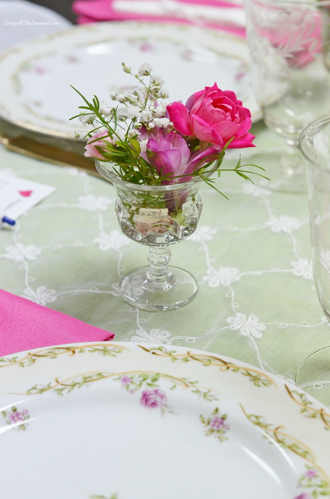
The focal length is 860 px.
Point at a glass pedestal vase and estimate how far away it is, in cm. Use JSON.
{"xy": [157, 234], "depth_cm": 65.3}
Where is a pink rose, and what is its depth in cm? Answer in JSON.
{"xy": [213, 118], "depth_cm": 59.2}
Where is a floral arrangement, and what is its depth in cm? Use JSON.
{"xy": [166, 131], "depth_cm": 60.9}
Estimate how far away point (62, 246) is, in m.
0.774
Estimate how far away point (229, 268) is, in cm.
73.8
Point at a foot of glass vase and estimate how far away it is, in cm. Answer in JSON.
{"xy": [158, 290], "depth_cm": 70.5}
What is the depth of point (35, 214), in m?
0.823
